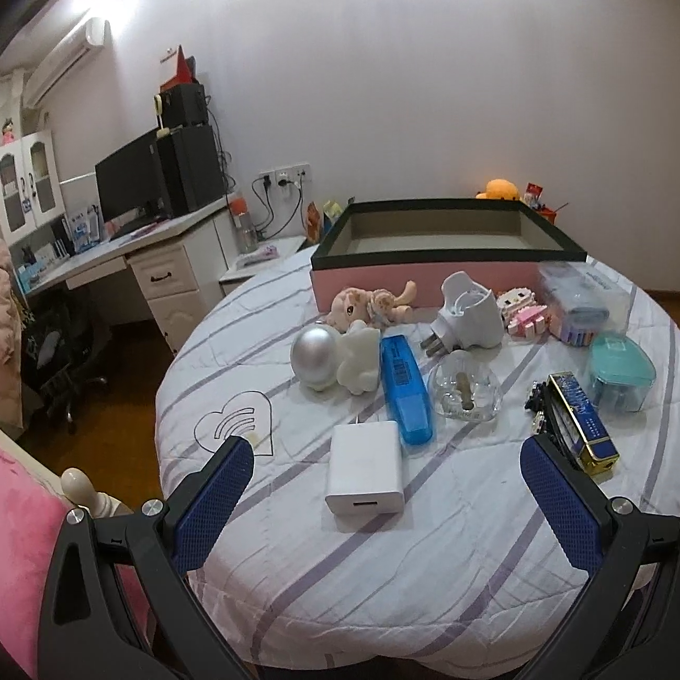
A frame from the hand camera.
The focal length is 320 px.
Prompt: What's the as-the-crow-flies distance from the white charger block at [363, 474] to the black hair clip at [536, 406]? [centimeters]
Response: 12.1 centimeters.

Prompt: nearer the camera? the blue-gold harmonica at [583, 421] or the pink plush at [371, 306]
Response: The blue-gold harmonica.

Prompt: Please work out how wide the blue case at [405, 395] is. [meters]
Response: 0.028 meters.

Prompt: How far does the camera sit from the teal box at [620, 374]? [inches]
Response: 6.8 inches.

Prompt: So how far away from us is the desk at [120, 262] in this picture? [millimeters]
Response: 931 millimeters.

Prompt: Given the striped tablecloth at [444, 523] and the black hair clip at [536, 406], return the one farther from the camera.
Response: The black hair clip.

